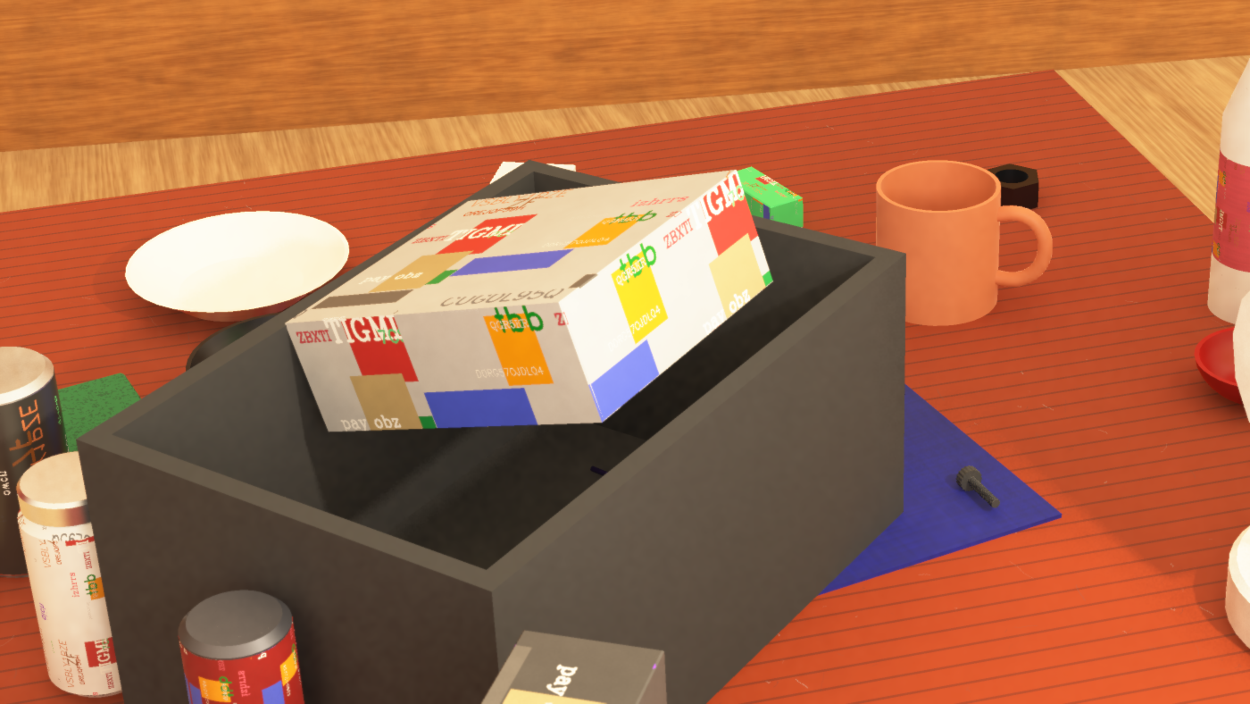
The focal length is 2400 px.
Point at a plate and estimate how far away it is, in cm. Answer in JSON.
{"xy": [237, 264], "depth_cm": 173.7}
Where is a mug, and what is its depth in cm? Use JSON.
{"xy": [952, 238], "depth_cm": 158.4}
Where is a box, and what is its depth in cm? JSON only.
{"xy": [533, 306], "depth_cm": 117.5}
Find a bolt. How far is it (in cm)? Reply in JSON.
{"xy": [973, 481], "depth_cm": 141.9}
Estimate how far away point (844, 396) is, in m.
1.31
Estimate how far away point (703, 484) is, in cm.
119.9
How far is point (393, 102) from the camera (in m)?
3.87
